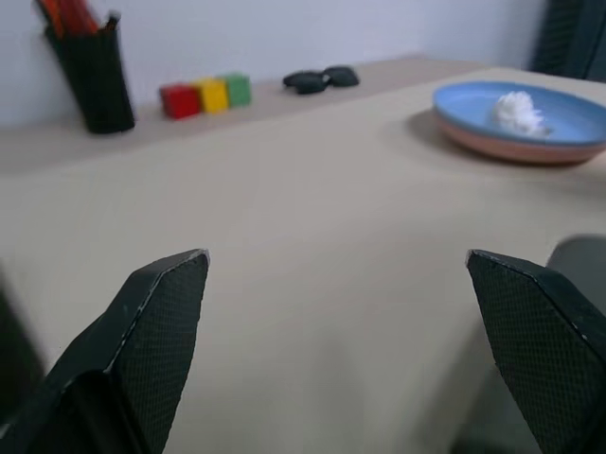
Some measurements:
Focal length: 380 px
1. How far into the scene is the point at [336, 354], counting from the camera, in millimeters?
186
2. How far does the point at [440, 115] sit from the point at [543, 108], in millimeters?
168
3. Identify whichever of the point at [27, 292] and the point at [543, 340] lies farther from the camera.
point at [27, 292]
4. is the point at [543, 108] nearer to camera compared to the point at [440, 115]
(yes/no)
no
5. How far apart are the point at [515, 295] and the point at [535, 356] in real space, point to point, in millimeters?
13
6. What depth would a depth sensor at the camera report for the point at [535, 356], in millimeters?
72
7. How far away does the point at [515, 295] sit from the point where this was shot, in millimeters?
79
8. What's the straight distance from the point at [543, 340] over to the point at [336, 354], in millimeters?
127
